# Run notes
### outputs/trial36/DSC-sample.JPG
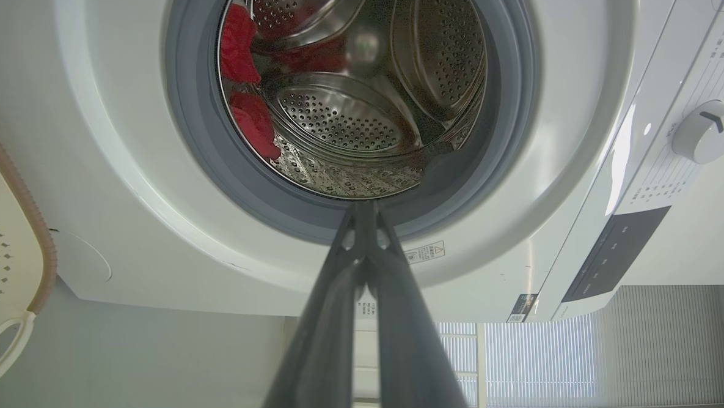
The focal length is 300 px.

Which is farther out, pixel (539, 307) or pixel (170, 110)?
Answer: pixel (539, 307)
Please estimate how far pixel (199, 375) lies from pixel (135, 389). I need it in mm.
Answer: roughly 245 millimetres
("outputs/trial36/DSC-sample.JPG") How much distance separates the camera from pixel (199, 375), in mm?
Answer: roughly 861 millimetres
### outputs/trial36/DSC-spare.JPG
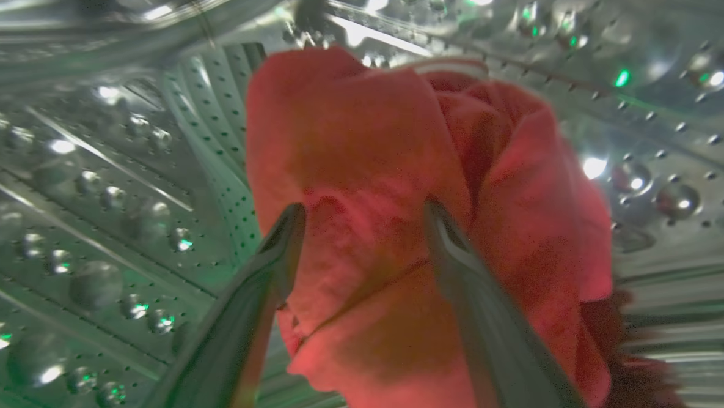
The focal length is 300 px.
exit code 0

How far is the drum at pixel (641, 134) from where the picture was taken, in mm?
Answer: roughly 212 millimetres
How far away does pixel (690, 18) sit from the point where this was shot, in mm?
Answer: roughly 170 millimetres
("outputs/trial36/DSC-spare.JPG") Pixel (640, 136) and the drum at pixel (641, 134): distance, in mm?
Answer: roughly 2 millimetres
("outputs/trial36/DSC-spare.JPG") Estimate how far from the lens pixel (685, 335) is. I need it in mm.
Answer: roughly 223 millimetres
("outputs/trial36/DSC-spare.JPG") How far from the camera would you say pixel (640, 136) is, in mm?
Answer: roughly 213 millimetres
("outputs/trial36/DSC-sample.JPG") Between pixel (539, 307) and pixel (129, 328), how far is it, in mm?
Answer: roughly 766 millimetres
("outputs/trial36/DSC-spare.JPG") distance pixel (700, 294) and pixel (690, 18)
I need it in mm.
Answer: roughly 199 millimetres
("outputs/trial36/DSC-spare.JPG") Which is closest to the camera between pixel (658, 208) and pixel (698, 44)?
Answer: pixel (698, 44)
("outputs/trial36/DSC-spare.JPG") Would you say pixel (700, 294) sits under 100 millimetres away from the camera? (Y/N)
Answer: N
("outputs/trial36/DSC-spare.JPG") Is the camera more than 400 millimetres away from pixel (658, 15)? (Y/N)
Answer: N
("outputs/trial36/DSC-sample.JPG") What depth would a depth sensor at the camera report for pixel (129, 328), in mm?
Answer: roughly 624 millimetres
